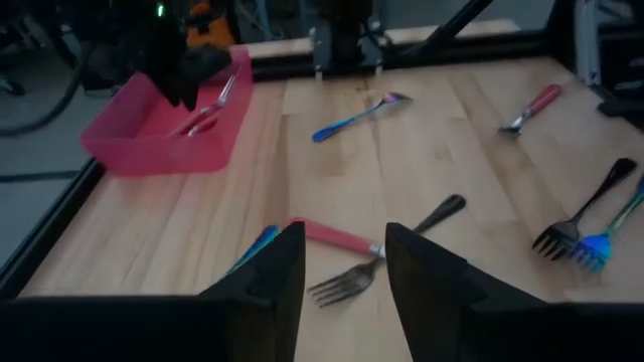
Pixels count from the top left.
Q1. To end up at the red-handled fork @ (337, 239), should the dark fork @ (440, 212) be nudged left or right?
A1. left

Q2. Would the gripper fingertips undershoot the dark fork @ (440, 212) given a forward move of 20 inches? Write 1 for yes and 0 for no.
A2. 0

